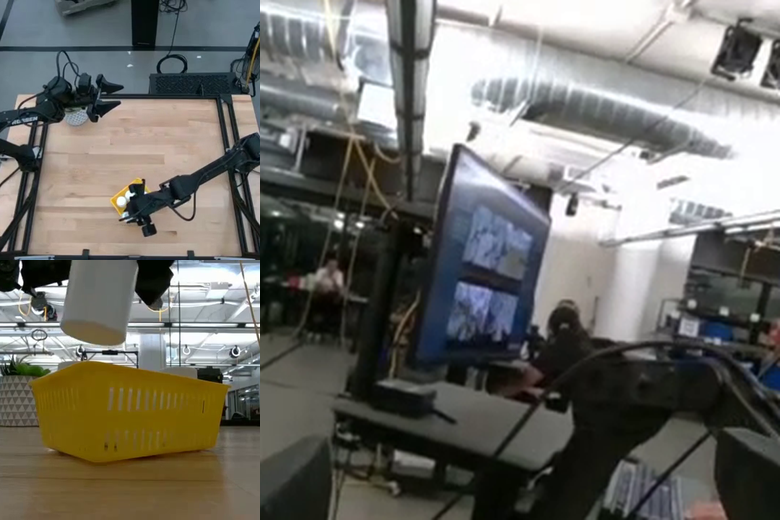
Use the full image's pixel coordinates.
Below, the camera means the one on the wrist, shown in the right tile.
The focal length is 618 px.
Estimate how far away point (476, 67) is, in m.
4.15
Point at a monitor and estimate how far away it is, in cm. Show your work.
Location: (487, 280)
Edges: (465, 362), (500, 177)
Span in the image = √((500 − 465)² + (362 − 177)²) = 188 px
True span ≈ 41.3 cm
Depth = focal length × true span / span in the image = 618 × 41.3 / 188 = 135.8 cm
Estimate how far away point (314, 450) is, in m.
0.10
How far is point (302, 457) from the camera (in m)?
0.09
